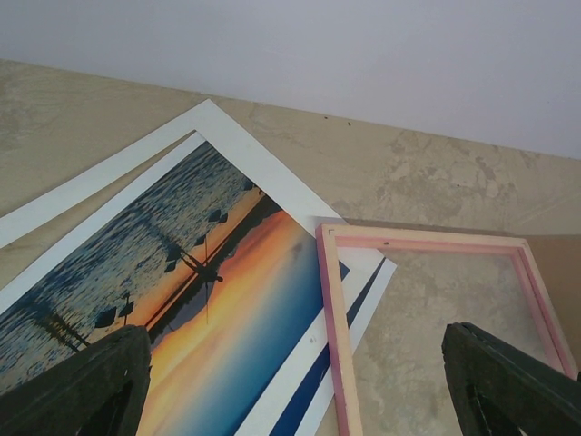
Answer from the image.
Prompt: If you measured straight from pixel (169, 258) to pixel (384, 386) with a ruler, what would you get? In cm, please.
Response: 26.1 centimeters

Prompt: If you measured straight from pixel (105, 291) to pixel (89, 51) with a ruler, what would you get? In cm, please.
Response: 27.0 centimeters

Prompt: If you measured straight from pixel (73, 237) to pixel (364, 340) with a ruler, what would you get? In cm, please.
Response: 31.4 centimeters

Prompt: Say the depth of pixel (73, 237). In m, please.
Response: 0.333 meters

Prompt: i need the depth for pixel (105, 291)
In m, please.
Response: 0.323 meters

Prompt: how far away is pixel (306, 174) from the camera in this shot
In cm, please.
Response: 46.2 centimeters

